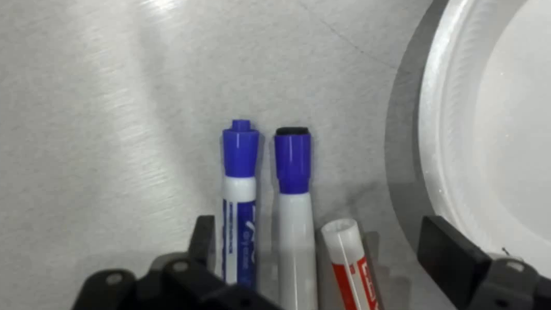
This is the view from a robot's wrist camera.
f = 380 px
| the blue cap near (239, 136) long side | 1.1 inches |
| object width the blue cap near (239, 136) | 0.7 inches |
| the blue cap near (239, 136) distance from viewpoint | 7.2 inches |
